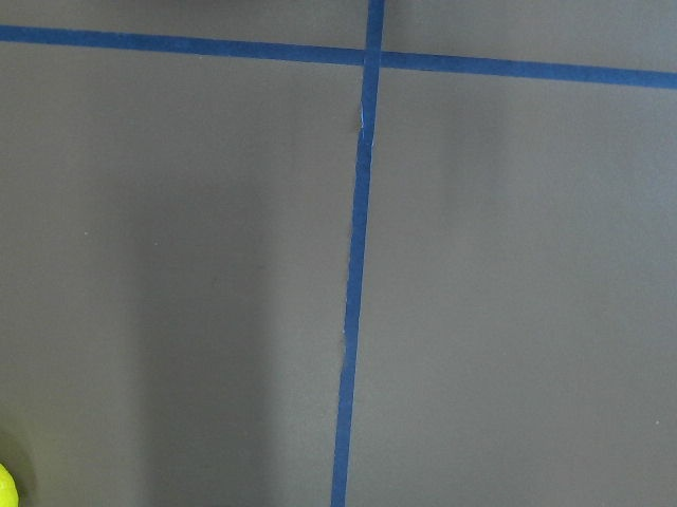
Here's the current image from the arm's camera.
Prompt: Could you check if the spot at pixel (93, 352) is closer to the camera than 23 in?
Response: Yes

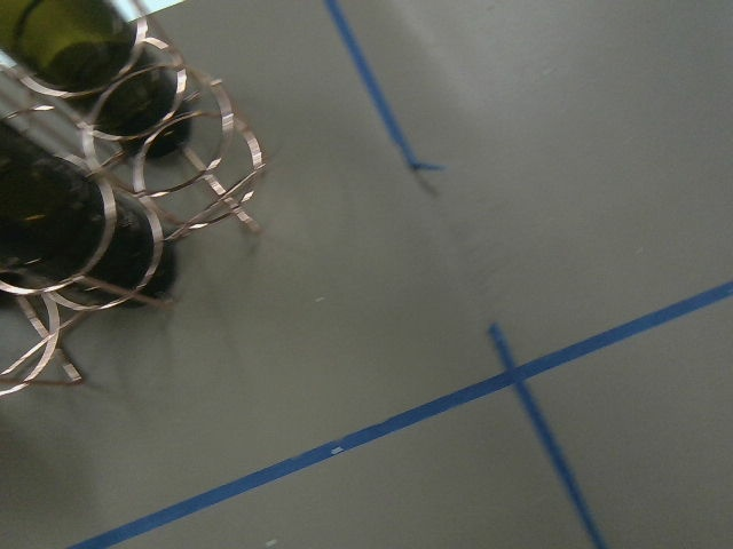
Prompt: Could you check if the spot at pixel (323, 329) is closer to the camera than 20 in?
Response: Yes

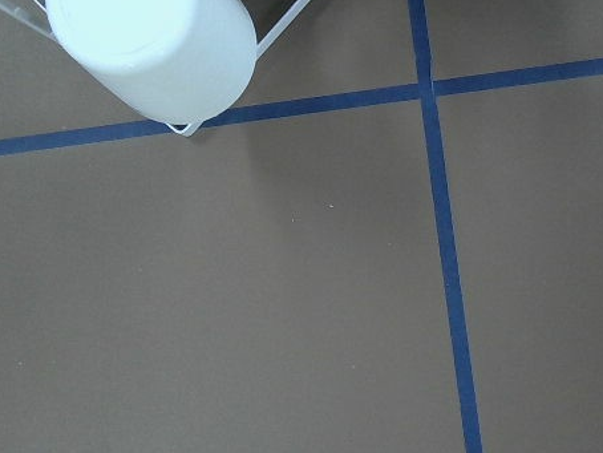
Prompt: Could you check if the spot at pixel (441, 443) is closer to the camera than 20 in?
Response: Yes

